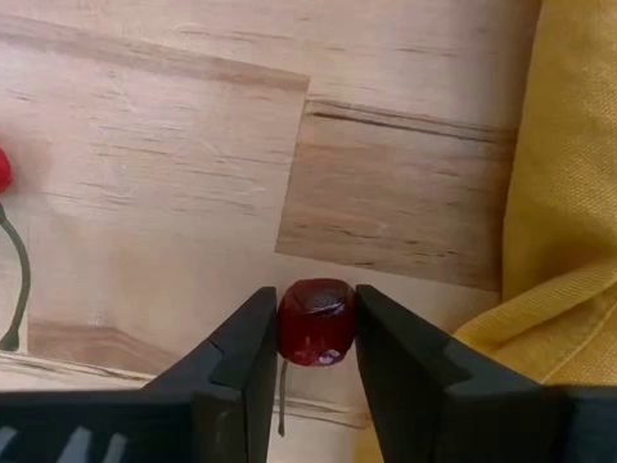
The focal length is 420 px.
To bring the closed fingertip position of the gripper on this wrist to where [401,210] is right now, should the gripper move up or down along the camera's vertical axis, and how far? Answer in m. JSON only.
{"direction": "up", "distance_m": 0.024}

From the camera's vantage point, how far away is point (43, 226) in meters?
0.10

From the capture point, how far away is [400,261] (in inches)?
4.42

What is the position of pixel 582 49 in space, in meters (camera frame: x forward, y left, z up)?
(0.082, -0.051, 0.034)

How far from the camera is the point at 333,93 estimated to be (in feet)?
0.32

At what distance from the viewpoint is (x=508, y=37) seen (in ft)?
0.32

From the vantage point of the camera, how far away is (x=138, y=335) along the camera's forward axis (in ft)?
0.37

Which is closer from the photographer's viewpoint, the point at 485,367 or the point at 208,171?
the point at 485,367

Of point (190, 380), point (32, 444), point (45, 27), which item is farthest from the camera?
point (45, 27)

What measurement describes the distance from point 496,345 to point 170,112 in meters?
0.10

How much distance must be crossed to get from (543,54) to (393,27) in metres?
0.03

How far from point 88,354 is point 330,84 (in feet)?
0.32

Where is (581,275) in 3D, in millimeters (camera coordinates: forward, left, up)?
(94, -58, -10)

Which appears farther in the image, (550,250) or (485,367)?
(550,250)

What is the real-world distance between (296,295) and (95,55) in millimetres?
71

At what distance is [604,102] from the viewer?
0.269 feet

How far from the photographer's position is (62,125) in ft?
0.31

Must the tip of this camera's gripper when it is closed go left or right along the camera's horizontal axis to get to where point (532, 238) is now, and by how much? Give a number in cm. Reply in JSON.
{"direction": "right", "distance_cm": 4.9}

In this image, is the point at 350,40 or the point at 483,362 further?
the point at 350,40

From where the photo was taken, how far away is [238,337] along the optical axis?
2.96 inches

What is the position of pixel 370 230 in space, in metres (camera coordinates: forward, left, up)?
(0.109, -0.016, 0.000)

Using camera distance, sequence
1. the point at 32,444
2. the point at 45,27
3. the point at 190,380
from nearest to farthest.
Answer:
the point at 32,444 < the point at 190,380 < the point at 45,27

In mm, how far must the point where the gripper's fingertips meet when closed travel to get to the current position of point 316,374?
26

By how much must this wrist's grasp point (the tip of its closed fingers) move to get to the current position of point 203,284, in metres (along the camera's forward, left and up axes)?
(0.001, 0.030, 0.005)

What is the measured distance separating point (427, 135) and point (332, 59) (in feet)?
0.09

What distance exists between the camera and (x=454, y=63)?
9.8 centimetres
